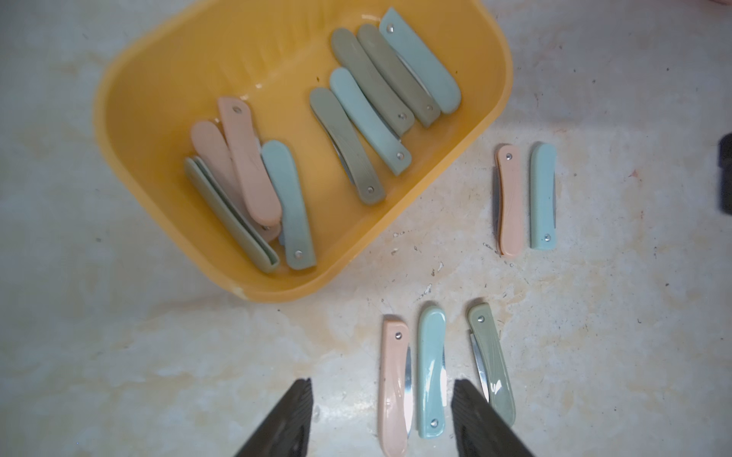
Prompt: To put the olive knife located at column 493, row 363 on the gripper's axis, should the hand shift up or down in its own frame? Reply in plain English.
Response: To aim directly at the olive knife located at column 493, row 363, the end effector must shift, in its own frame, down.

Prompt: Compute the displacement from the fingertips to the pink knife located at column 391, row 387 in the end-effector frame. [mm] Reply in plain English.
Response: 15 mm to the right, 102 mm down and 68 mm forward in the gripper frame.

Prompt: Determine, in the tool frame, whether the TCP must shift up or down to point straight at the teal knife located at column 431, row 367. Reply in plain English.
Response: In gripper coordinates, pointing straight at the teal knife located at column 431, row 367 requires the gripper to move down.

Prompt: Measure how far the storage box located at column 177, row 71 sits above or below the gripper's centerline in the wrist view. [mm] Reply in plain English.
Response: Estimate: 103 mm up.

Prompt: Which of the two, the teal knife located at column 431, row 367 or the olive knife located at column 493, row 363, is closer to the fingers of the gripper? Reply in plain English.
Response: Closer one's the teal knife.

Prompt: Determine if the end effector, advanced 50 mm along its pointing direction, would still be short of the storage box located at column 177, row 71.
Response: Yep

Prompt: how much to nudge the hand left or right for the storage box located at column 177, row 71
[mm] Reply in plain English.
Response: 121 mm to the left, roughly.

